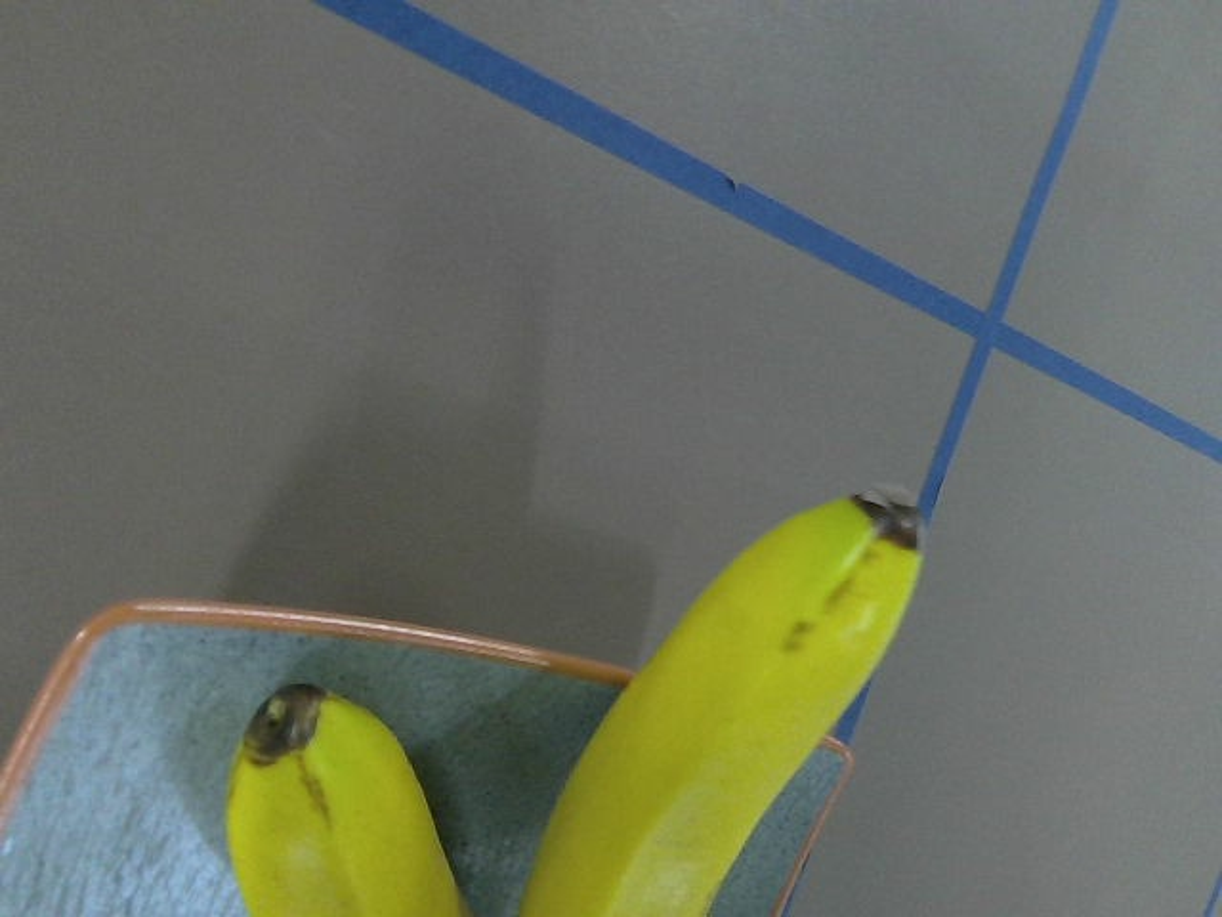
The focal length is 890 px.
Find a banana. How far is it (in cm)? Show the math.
Pixel: (774, 650)
Edges: (648, 663), (799, 767)
Size in pixels = sqrt((799 - 648)^2 + (767 - 663)^2) = 183 px
Real size ≈ 3.6 cm
Depth = focal length * real size / size in pixels = 890 * 3.6 / 183 = 17.5 cm
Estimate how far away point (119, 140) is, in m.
0.195
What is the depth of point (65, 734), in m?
0.160
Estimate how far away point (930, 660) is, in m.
0.374
